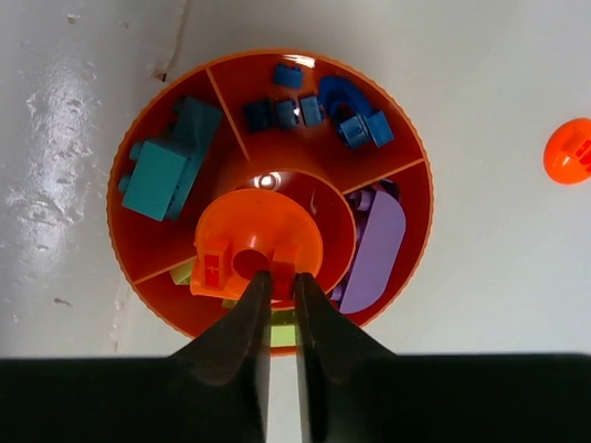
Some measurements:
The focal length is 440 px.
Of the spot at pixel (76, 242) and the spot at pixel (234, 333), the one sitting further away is the spot at pixel (76, 242).
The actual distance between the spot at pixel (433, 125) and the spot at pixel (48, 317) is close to 0.292 m.
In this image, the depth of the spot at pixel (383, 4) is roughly 0.257 m.
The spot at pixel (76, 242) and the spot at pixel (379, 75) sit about 0.221 m from each other.
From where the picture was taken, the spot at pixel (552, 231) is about 0.331 m away.
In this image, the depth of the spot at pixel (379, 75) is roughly 0.272 m.
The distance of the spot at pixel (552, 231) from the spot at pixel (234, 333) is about 0.318 m.
